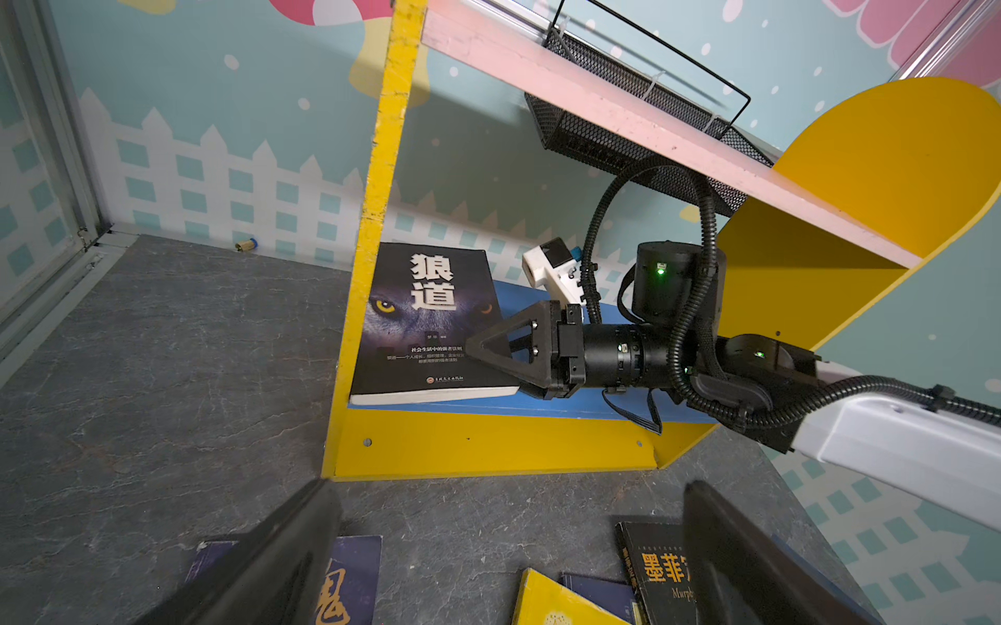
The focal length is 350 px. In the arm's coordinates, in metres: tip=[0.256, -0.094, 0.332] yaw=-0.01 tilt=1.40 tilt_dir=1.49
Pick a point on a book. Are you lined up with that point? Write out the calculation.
Book: pixel (432, 300)
Where the gripper would land if lowered straight down: below the image
Error right in the image ≈ -0.021 m
Error up in the image ≈ 0.254 m
Image right, in the arm's axes = (cos(yaw), sin(yaw)) = (cos(-0.01), sin(-0.01)) = (1.000, -0.010)
Image up, in the arm's axes = (-sin(yaw), cos(yaw)) = (0.010, 1.000)
Move = error right × image right + error up × image up = -0.021 × (1.000, -0.010) + 0.254 × (0.010, 1.000) = (-0.018, 0.254) m
New position = tip + move = (0.256, -0.094) + (-0.018, 0.254) = (0.238, 0.160) m
Length of the move = √((-0.018)² + 0.254²) = 0.255 m
Lined up (within 0.02 m)? 0.255 ≥ 0.02, so no
